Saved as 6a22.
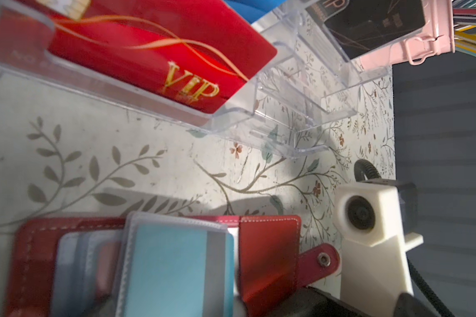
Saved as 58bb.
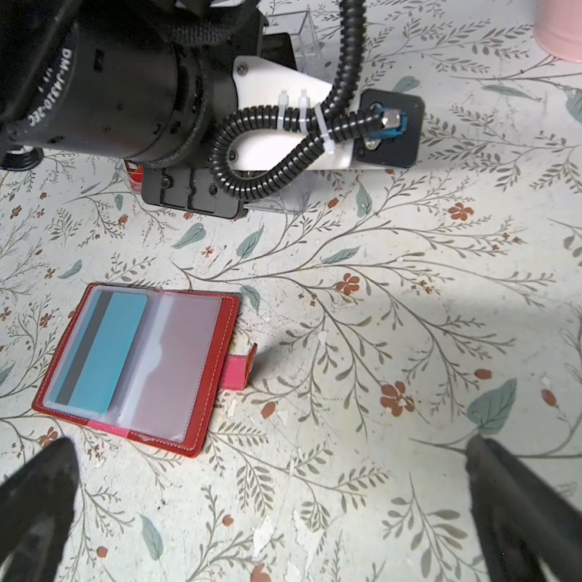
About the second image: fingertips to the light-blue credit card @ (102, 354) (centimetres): 25.2
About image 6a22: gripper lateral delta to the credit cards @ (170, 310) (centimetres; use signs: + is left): 3.1
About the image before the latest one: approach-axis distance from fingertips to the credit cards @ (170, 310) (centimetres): 1.0
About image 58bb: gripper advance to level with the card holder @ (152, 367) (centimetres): 15.9
